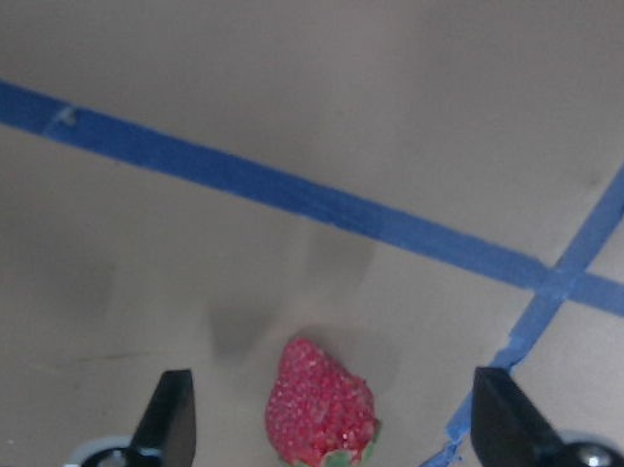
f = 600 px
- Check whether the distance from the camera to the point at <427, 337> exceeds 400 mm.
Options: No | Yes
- No
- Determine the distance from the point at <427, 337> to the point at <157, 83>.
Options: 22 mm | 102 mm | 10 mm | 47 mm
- 102 mm
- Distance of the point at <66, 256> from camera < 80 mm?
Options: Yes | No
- No
